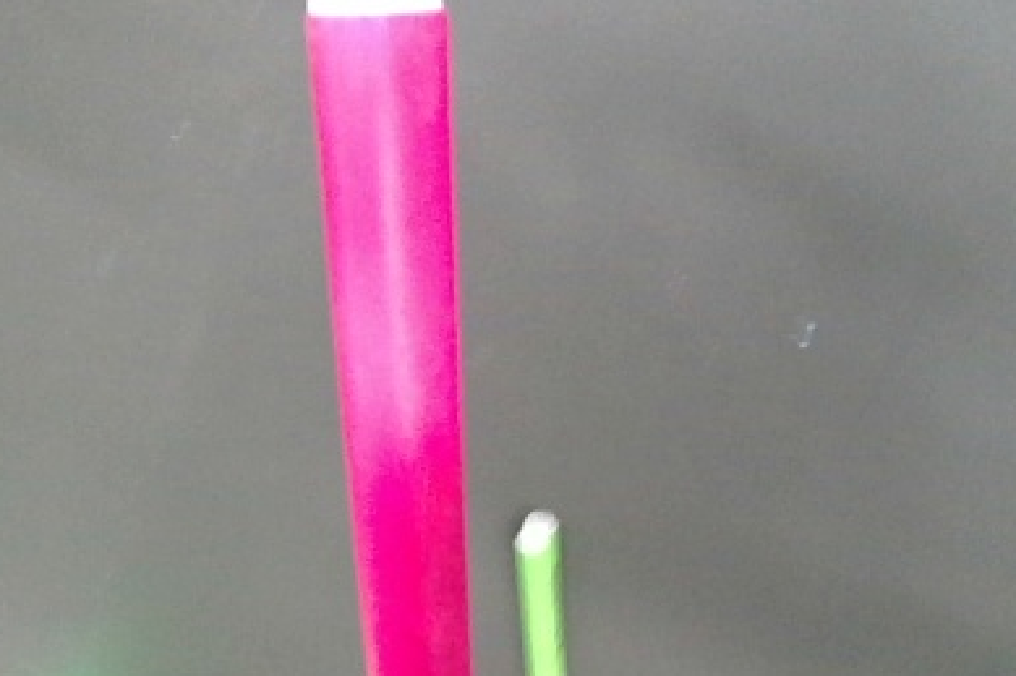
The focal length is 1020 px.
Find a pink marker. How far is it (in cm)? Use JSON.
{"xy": [374, 14], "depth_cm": 10.4}
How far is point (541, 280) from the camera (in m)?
0.378
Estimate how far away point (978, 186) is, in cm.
32.9
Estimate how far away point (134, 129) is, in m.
0.374
